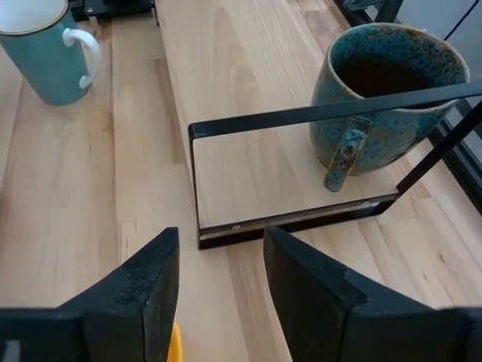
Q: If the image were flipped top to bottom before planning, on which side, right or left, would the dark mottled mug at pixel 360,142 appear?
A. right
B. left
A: A
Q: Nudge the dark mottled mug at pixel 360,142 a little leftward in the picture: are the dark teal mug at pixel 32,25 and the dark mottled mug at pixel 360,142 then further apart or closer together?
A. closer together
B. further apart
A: A
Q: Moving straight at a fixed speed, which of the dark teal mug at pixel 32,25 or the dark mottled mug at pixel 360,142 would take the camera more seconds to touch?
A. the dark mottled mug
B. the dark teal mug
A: B
